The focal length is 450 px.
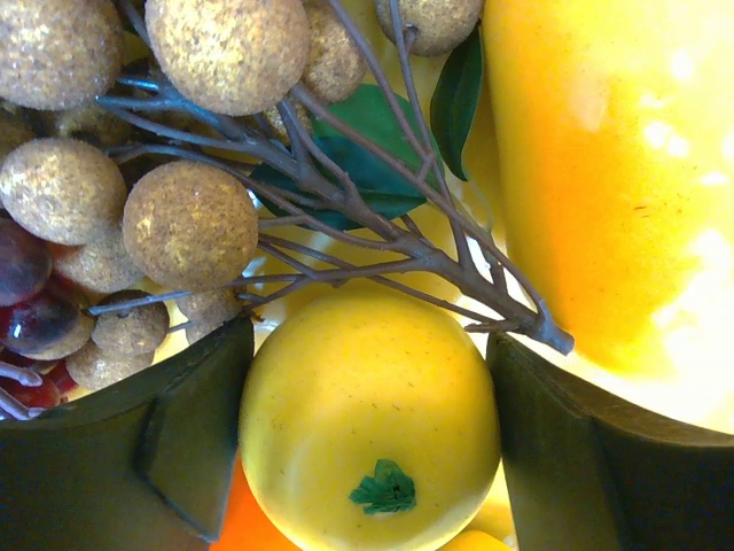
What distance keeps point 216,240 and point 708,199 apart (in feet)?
0.327

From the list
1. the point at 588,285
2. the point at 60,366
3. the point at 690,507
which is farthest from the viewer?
the point at 60,366

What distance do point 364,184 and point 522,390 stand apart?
0.216 feet

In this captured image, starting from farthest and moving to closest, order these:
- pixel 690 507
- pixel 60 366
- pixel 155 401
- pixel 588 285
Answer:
pixel 60 366 > pixel 588 285 > pixel 155 401 > pixel 690 507

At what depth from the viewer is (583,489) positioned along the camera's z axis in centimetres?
8.0

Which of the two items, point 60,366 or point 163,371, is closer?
point 163,371

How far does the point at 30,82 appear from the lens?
0.075 metres

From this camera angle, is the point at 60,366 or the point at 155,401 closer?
the point at 155,401

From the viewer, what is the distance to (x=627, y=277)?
0.100 metres

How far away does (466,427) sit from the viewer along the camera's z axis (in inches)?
4.36

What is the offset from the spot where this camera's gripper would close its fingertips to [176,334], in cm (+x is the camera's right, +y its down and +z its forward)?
(-7.4, 0.2, 1.8)

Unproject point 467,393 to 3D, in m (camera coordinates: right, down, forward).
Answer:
(0.024, 0.029, 0.113)

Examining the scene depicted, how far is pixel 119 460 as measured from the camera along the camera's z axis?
0.228 ft

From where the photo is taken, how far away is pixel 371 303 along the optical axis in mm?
124

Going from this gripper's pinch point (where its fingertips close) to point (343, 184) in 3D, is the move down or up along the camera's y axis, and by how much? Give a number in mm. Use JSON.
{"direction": "up", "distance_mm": 42}

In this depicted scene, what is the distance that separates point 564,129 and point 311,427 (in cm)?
8.7

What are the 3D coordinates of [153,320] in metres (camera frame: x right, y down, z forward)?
(-0.067, 0.013, 0.136)

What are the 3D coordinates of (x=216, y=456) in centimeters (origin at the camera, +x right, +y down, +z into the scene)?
(-4.0, 4.4, 11.2)

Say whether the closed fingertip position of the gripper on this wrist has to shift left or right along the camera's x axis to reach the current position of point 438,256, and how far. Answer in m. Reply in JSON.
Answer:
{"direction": "right", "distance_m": 0.017}

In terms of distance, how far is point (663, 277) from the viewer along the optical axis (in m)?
0.098

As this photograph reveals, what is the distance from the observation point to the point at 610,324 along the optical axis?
10.6 cm

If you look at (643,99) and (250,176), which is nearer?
(643,99)

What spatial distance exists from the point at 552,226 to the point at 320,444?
0.244ft

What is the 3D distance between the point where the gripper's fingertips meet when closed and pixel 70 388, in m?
0.109

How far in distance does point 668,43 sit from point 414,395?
0.294ft

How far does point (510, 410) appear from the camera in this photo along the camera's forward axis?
0.121 m

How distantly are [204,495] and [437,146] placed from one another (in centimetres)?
10.6
